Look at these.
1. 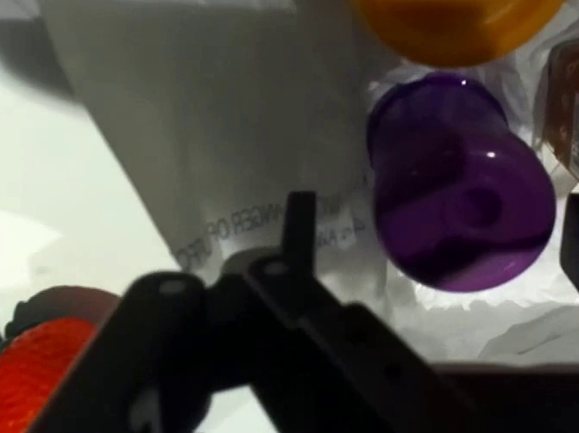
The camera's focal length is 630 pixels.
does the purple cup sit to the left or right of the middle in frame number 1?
Right
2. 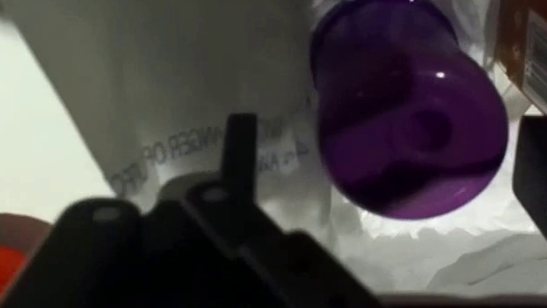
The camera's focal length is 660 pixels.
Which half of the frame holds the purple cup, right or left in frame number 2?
Right
